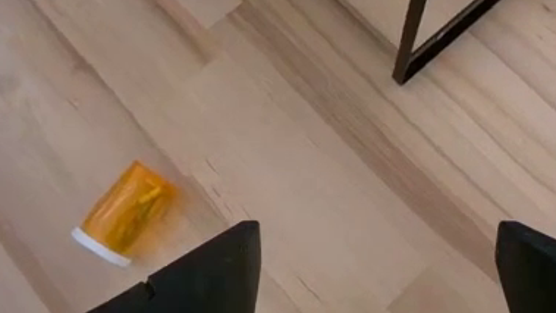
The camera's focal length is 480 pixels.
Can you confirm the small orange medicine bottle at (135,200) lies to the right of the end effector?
nope

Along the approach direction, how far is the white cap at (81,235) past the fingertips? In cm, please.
18.8 cm

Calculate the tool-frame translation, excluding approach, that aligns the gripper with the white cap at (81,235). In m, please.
0.187 m left / 0.108 m down

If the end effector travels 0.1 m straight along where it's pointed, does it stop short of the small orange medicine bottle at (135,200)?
yep

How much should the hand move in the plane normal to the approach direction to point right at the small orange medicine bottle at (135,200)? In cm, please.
15.8 cm left / 9.3 cm down

